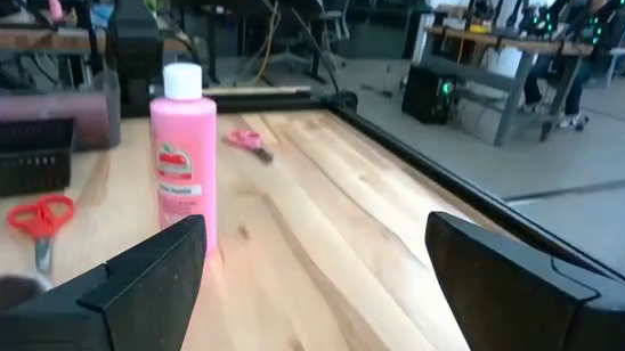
Which is farther out, pixel (331, 249) or pixel (148, 307)? Tell me briefly.

Probably pixel (331, 249).

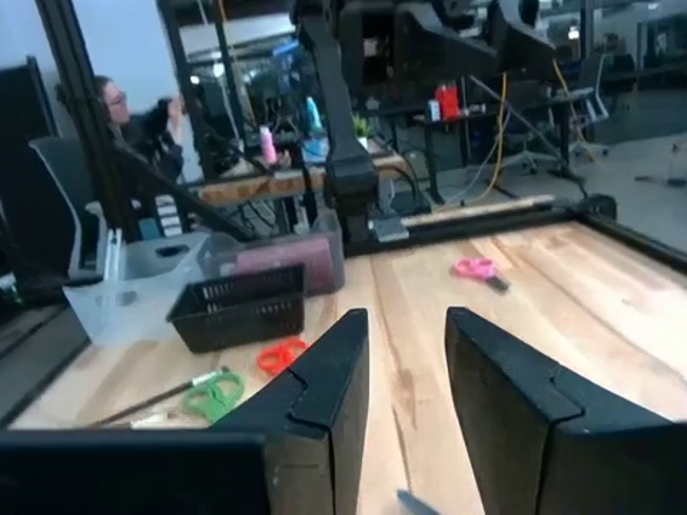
Which is farther out, pixel (13, 424) or pixel (15, 118)? Tell me briefly.

Probably pixel (15, 118).

